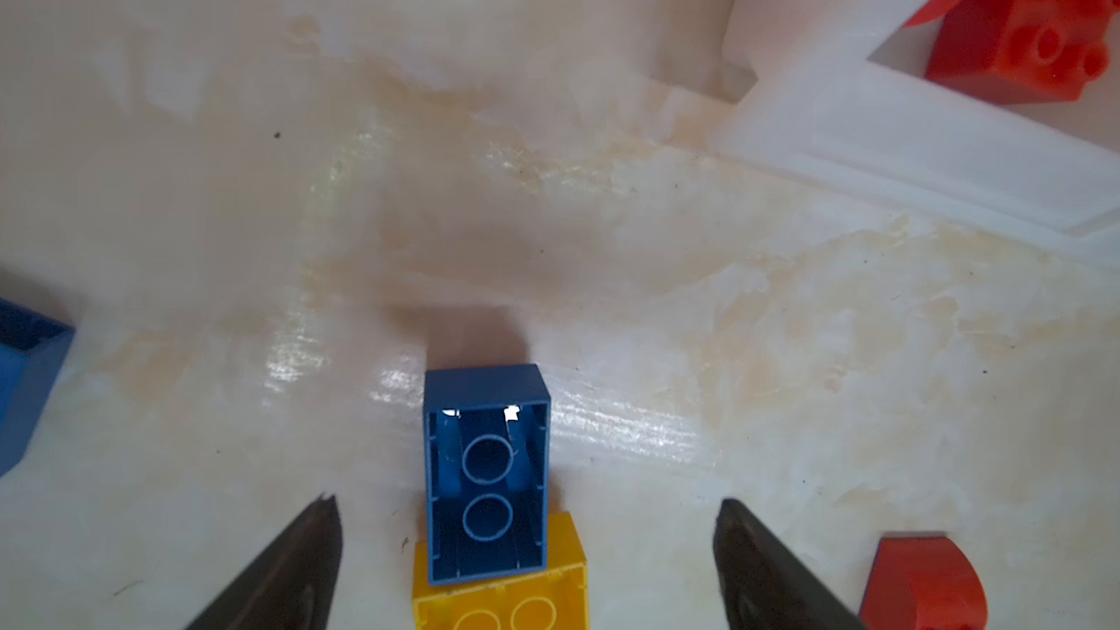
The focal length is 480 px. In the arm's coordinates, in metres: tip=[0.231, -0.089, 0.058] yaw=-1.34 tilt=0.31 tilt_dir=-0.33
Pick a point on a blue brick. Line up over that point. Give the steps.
Blue brick: pixel (486, 407)
Spot straight below the gripper: (503, 433)
Offset right in the picture ≈ -0.004 m
Offset up in the picture ≈ 0.008 m
Picture right, in the arm's axes = (cos(yaw), sin(yaw)) = (cos(-1.34), sin(-1.34)) = (0.229, -0.973)
Picture up, in the arm's axes = (-sin(yaw), cos(yaw)) = (0.973, 0.229)
Move = offset right * picture right + offset up * picture up = -0.004 * (0.229, -0.973) + 0.008 * (0.973, 0.229) = (0.007, 0.006) m
Goal = tip + move = (0.231, -0.089) + (0.007, 0.006) = (0.238, -0.083) m
Length of the move = sqrt(0.007^2 + 0.006^2) = 0.009 m
Already lined up (within 0.02 m)? 0.009 < 0.02, so yes
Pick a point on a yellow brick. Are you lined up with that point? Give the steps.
Yellow brick: pixel (496, 628)
Spot straight below the gripper: (503, 433)
Offset right in the picture ≈ -0.003 m
Offset up in the picture ≈ -0.056 m
Picture right, in the arm's axes = (cos(yaw), sin(yaw)) = (cos(-1.34), sin(-1.34)) = (0.229, -0.973)
Picture up, in the arm's axes = (-sin(yaw), cos(yaw)) = (0.973, 0.229)
Move = offset right * picture right + offset up * picture up = -0.003 * (0.229, -0.973) + (-0.056) * (0.973, 0.229) = (-0.055, -0.010) m
Goal = tip + move = (0.231, -0.089) + (-0.055, -0.010) = (0.176, -0.099) m
Length of the move = sqrt((-0.055)^2 + (-0.010)^2) = 0.056 m
Lined up (within 0.02 m)? 0.056 >= 0.02, so no
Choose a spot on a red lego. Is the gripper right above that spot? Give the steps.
Red lego: pixel (926, 598)
Spot straight below the gripper: (503, 433)
Offset right in the picture ≈ 0.151 m
Offset up in the picture ≈ -0.080 m
Picture right, in the arm's axes = (cos(yaw), sin(yaw)) = (cos(-1.34), sin(-1.34)) = (0.229, -0.973)
Picture up, in the arm's axes = (-sin(yaw), cos(yaw)) = (0.973, 0.229)
Move = offset right * picture right + offset up * picture up = 0.151 * (0.229, -0.973) + (-0.080) * (0.973, 0.229) = (-0.043, -0.165) m
Goal = tip + move = (0.231, -0.089) + (-0.043, -0.165) = (0.188, -0.254) m
Length of the move = sqrt((-0.043)^2 + (-0.165)^2) = 0.171 m
Lined up (within 0.02 m)? 0.171 >= 0.02, so no
